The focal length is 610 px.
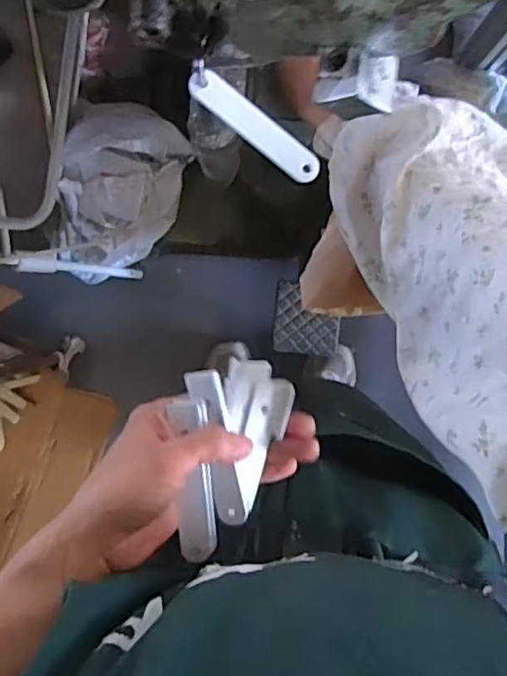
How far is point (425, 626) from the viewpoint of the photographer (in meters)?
0.21

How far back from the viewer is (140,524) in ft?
1.14

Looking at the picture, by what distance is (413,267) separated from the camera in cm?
37.1

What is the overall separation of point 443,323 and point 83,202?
87.1cm

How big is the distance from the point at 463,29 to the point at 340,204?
3.745 feet

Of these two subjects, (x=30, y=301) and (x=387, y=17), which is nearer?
(x=387, y=17)

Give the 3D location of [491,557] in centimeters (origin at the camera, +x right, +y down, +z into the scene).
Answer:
(16.3, 14.8, 42.8)

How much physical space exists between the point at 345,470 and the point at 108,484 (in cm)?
18.9

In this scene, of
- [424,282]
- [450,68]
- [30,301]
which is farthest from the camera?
[30,301]

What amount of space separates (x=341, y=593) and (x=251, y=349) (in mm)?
1111

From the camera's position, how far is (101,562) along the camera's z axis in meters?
0.35

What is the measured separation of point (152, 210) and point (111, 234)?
9.8 centimetres

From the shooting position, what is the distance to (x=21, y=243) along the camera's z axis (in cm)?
118.3

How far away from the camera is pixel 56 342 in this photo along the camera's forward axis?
136.4 cm

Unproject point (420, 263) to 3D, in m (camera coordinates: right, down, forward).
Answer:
(0.101, -0.045, 0.364)

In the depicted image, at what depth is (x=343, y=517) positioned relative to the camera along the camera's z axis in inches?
16.44

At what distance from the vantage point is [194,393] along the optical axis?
375 mm

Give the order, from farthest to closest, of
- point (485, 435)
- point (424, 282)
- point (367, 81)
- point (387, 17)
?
point (424, 282) → point (485, 435) → point (367, 81) → point (387, 17)

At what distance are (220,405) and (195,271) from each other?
1006 mm

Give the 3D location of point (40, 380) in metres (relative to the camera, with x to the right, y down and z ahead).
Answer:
(-0.418, 0.081, 1.240)

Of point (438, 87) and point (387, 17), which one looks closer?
point (387, 17)

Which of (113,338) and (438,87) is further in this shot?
(113,338)

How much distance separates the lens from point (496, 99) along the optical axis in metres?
1.18
